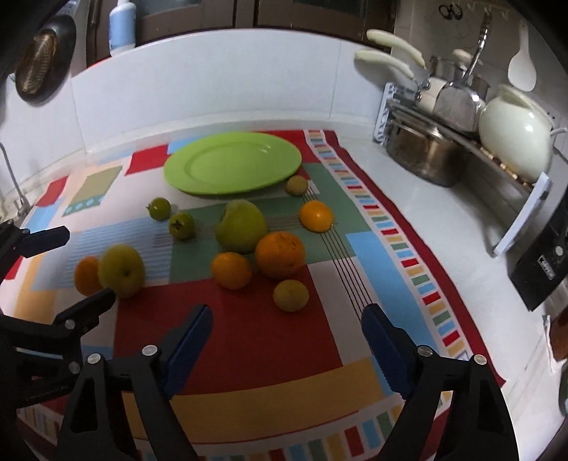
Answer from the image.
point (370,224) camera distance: 10.1 inches.
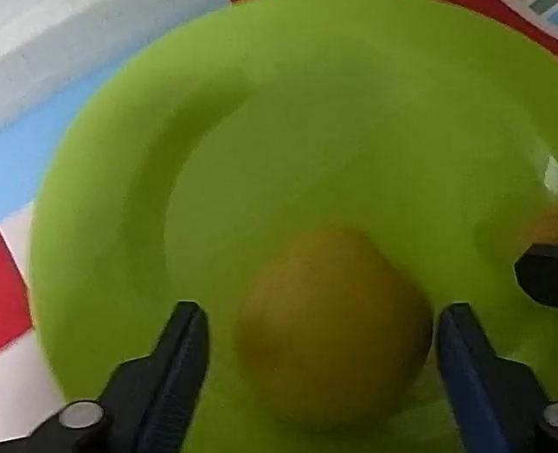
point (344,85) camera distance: 8.1 inches.
